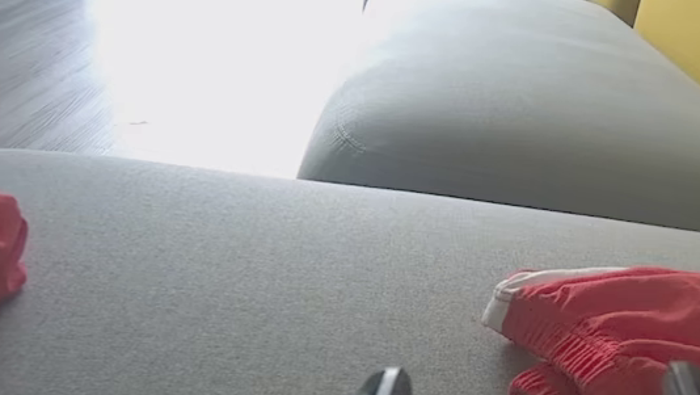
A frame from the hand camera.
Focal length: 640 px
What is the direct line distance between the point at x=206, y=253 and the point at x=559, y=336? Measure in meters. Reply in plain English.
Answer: ~0.185 metres
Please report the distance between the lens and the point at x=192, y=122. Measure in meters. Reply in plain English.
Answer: Somewhere near 1.539 metres.
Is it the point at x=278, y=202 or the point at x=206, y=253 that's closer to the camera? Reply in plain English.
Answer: That's the point at x=206, y=253.
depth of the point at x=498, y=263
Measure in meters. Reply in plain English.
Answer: About 0.350 metres from the camera.
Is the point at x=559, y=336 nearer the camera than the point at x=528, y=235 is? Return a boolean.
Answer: true
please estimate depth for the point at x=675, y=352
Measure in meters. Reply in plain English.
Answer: 0.201 metres from the camera.
